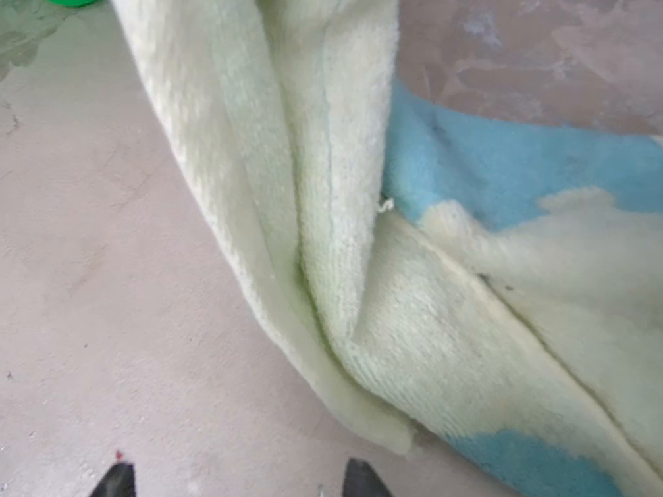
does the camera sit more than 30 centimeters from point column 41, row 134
no
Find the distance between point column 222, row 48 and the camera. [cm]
I'd estimate 8.8 centimeters.
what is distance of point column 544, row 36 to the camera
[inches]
Somewhere near 8.9 inches.
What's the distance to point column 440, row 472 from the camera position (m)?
Close to 0.162 meters.
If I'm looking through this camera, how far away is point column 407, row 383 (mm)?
154 millimeters.
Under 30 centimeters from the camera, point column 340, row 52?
yes
